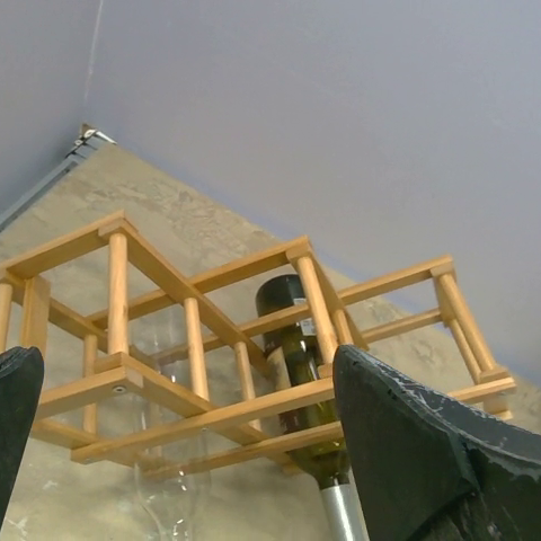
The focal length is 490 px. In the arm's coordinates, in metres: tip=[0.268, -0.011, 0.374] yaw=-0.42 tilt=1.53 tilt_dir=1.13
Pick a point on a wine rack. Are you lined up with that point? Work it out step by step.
Wine rack: pixel (118, 372)
Spot straight below the gripper: below the image
Gap right in the image ≈ -0.004 m
Gap up in the image ≈ 0.057 m
Image right, in the arm's axes = (cos(yaw), sin(yaw)) = (cos(-0.42), sin(-0.42)) = (0.913, -0.408)
Image up, in the arm's axes = (-sin(yaw), cos(yaw)) = (0.408, 0.913)
Move = gap right × image right + gap up × image up = -0.004 × (0.913, -0.408) + 0.057 × (0.408, 0.913) = (0.020, 0.054) m
Goal = tip + move = (0.268, -0.011) + (0.020, 0.054) = (0.288, 0.043) m
Distance to move = √(0.020² + 0.054²) = 0.058 m
Lined up (within 0.02 m)? 0.058 ≥ 0.02, so no
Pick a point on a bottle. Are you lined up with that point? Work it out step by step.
Bottle: pixel (292, 349)
Spot straight below the gripper: below the image
Gap right in the image ≈ 0.186 m
Gap up in the image ≈ 0.184 m
Image right, in the arm's axes = (cos(yaw), sin(yaw)) = (cos(-0.42), sin(-0.42)) = (0.913, -0.408)
Image up, in the arm's axes = (-sin(yaw), cos(yaw)) = (0.408, 0.913)
Move = gap right × image right + gap up × image up = 0.186 × (0.913, -0.408) + 0.184 × (0.408, 0.913) = (0.245, 0.092) m
Goal = tip + move = (0.268, -0.011) + (0.245, 0.092) = (0.513, 0.081) m
Distance to move = √(0.245² + 0.092²) = 0.262 m
Lined up (within 0.02 m)? 0.262 ≥ 0.02, so no
